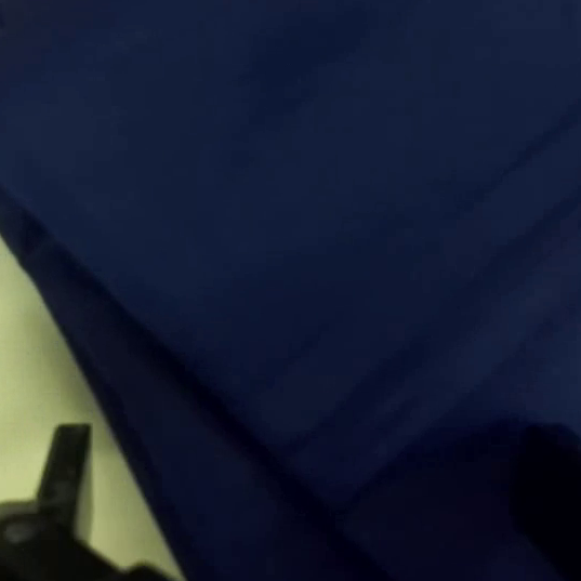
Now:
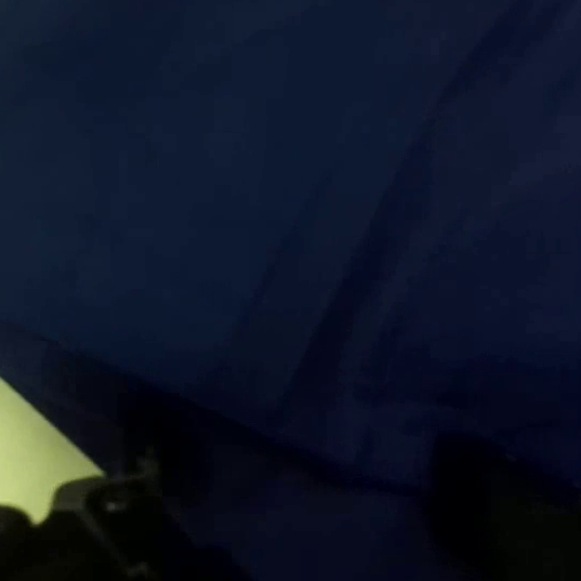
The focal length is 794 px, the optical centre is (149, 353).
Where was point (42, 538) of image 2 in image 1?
on the gripper
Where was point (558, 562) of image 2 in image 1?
on the gripper
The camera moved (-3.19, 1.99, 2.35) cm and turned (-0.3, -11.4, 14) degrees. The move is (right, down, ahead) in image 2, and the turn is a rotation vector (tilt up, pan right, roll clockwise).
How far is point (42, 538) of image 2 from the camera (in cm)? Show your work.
Same point in image 1: it moves with the camera, so can't triangulate
Estimated depth ~ 12.1 cm
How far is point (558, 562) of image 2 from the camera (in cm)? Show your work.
Same point in image 1: it moves with the camera, so can't triangulate
Estimated depth ~ 9.9 cm
